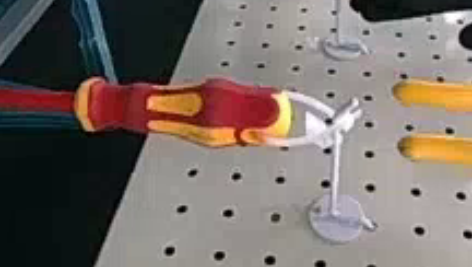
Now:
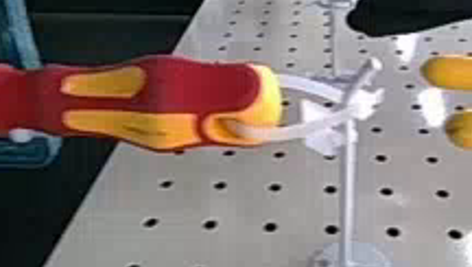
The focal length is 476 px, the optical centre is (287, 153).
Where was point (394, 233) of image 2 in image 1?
[371, 188]
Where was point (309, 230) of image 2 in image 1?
[309, 184]
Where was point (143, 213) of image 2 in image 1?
[187, 164]
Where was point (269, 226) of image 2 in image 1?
[280, 179]
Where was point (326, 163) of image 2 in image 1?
hidden
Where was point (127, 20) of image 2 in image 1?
out of view
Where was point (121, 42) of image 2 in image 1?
out of view
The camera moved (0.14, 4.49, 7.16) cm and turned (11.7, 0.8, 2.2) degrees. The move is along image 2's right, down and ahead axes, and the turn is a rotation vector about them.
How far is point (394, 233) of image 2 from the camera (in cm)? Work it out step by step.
Match in image 1: (371, 188)
Lens distortion: small
Corrected for the turn = (371, 188) rotated by (-11.7, -0.8, -2.2) degrees = (370, 285)
Parallax in y = 285 - 233 = 52 px
Pixels from centre = 285 - 153 = 132 px
Depth = (focal length * move down - pixels from centre * move ahead) / parallax = (476 * 4.49 - 132 * 7.16) / 52 = (2137.24 - 945.12) / 52 = 1192.12 / 52 = 22.9 cm
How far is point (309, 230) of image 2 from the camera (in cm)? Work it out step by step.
Match in image 1: (309, 184)
Lens distortion: small
Corrected for the turn = (309, 184) rotated by (-11.7, -0.8, -2.2) degrees = (306, 283)
Parallax in y = 283 - 230 = 53 px
Pixels from centre = 283 - 153 = 130 px
Depth = (focal length * move down - pixels from centre * move ahead) / parallax = (476 * 4.49 - 130 * 7.16) / 53 = (2137.24 - 930.8) / 53 = 1206.44 / 53 = 22.8 cm
